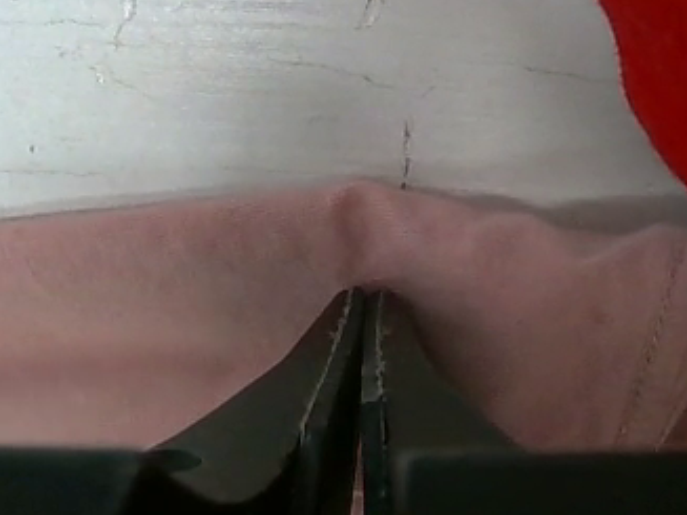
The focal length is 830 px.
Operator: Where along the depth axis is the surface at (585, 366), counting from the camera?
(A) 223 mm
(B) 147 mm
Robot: (B)
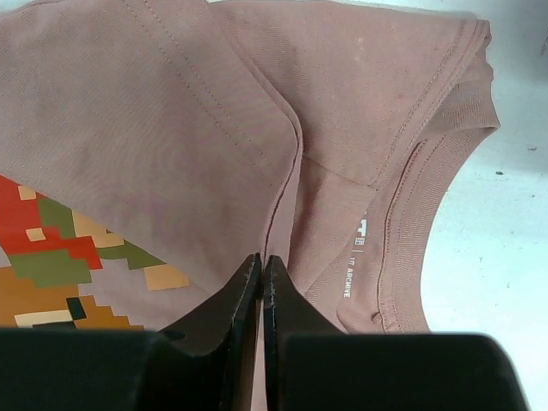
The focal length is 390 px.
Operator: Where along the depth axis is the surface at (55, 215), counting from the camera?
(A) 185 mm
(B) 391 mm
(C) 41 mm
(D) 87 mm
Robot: (A)
